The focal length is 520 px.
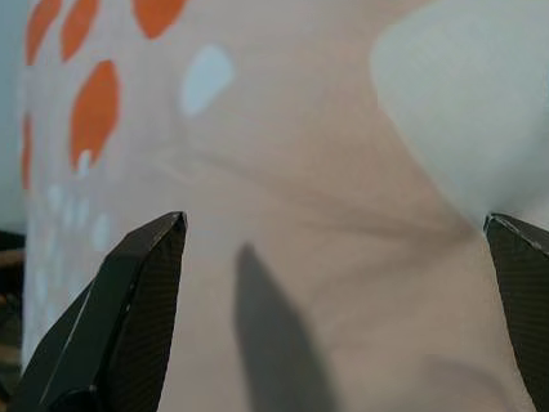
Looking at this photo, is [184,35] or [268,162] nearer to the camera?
[268,162]

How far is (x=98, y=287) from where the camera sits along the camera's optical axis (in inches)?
3.22

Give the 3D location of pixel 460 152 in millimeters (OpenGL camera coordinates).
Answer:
(37, 11, -103)

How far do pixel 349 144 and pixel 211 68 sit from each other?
0.06m

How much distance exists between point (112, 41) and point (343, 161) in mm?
154

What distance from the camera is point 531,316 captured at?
91 mm

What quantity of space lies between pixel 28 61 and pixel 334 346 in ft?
0.98

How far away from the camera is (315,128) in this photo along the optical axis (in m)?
0.12

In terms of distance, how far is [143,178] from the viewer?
6.72 inches

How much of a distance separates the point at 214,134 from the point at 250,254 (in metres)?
0.04

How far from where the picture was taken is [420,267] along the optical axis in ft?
0.36

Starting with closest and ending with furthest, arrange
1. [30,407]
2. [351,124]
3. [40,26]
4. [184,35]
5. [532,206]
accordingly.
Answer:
[30,407]
[532,206]
[351,124]
[184,35]
[40,26]

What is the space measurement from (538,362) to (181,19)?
0.16 meters

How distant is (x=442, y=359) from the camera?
103 mm

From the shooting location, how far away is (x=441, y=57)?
0.364ft

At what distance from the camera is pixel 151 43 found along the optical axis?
0.20 meters

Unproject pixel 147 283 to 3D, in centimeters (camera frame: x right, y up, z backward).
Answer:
(-2.1, -1.2, -8.7)

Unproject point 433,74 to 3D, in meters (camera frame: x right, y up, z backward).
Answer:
(0.034, 0.029, -0.111)

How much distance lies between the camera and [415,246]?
11.0 cm

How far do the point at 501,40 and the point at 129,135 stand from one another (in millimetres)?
129

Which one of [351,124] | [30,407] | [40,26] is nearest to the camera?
[30,407]

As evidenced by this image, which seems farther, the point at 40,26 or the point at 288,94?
the point at 40,26

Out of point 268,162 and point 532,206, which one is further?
point 268,162
